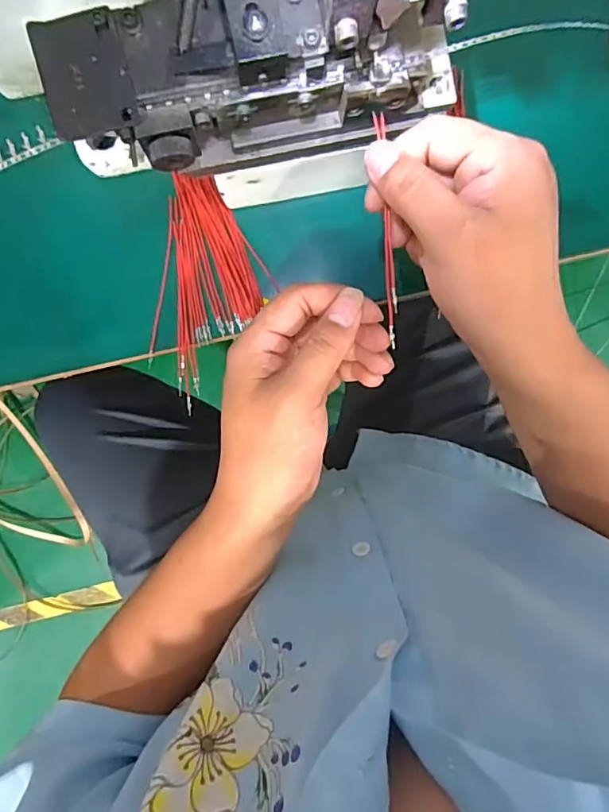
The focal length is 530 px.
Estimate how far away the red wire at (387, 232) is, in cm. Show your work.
Opposite edges: (378, 113), (394, 350)
Actual span ≈ 11.5 cm
Span in the image = √((394 − 378)² + (350 − 113)²) = 238 px
Distance = focal length × actual span ÷ span in the image = 530 × 11.5 ÷ 238 = 25.6 cm
